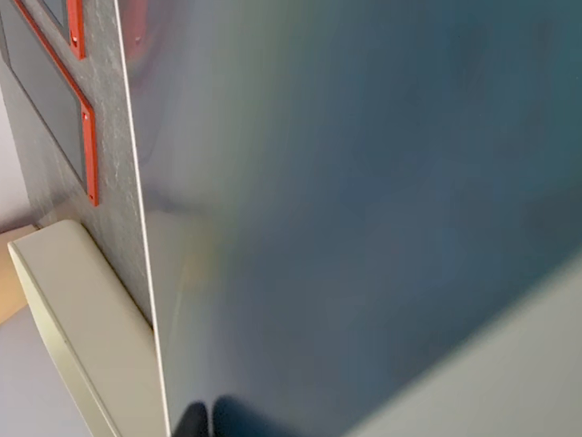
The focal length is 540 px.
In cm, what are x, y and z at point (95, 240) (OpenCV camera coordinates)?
(-22.0, 2.0, 60.2)

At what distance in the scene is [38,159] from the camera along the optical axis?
66.7 cm

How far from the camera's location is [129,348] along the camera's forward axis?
1.806 ft

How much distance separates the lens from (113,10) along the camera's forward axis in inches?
12.24

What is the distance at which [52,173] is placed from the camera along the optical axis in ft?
2.08

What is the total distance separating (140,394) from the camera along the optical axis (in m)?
0.53

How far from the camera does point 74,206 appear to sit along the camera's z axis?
622mm

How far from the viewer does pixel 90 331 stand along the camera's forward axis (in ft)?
1.81

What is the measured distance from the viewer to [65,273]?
58.3 cm

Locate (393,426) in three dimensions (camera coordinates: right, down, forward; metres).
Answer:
(0.028, 0.052, 0.160)

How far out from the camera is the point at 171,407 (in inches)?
10.86

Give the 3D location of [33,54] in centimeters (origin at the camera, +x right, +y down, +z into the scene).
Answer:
(-23.8, -14.1, 47.0)
